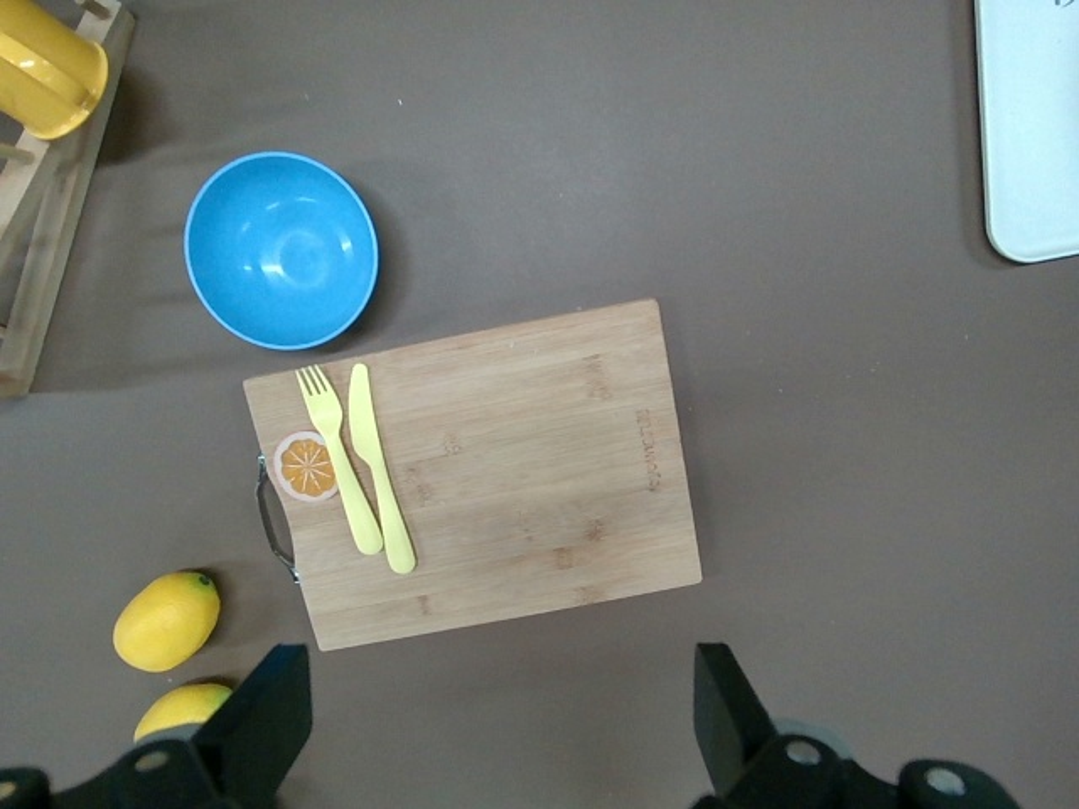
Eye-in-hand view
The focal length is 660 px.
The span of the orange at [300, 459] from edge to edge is 0.045 m.
